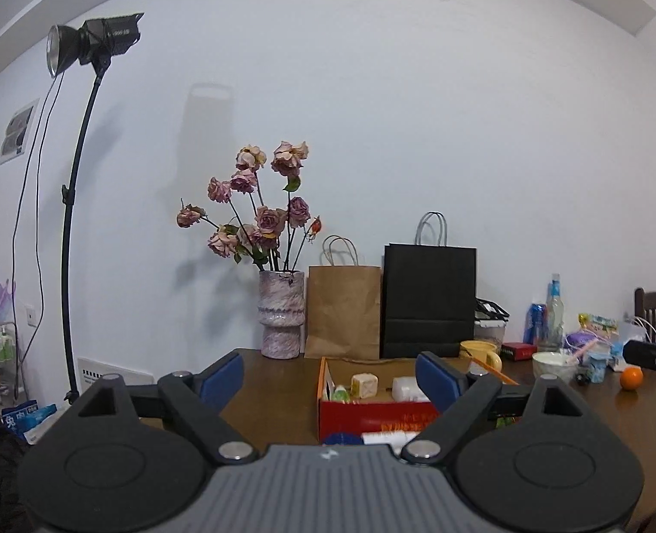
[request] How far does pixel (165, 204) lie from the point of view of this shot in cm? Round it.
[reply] 100 cm
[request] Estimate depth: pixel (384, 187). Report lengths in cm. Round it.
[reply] 95 cm
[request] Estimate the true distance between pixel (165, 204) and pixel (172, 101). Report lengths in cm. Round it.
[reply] 42 cm
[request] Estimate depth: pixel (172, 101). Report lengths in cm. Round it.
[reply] 101 cm
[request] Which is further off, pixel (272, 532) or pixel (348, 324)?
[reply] pixel (348, 324)
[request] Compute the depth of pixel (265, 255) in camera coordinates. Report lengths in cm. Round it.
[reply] 85 cm
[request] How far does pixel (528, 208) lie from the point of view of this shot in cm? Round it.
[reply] 91 cm
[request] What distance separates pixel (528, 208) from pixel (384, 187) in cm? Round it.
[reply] 50 cm
